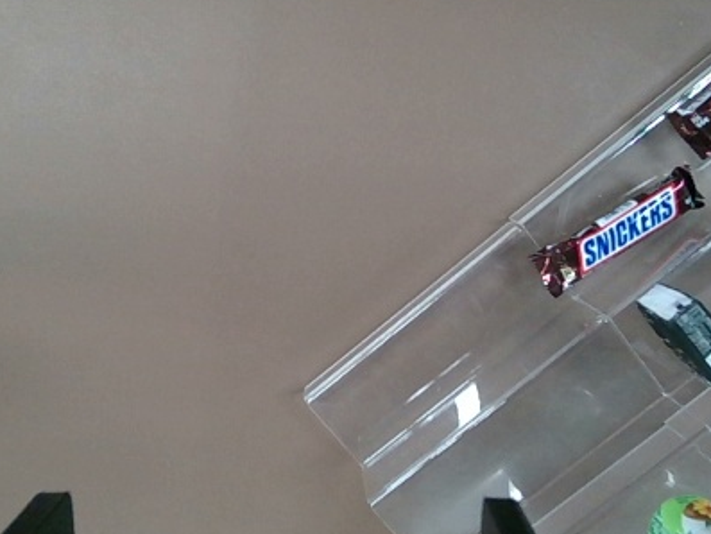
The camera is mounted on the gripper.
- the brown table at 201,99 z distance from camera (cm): 58
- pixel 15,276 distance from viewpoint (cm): 60
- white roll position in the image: not found
